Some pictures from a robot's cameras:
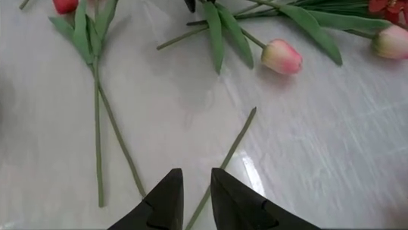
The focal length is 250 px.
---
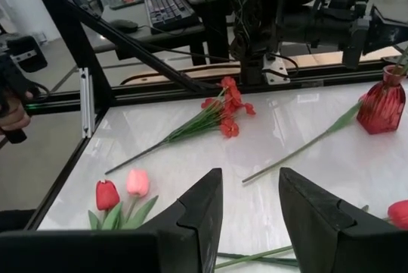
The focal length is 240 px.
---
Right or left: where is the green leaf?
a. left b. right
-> a
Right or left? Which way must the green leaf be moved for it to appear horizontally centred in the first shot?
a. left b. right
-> a
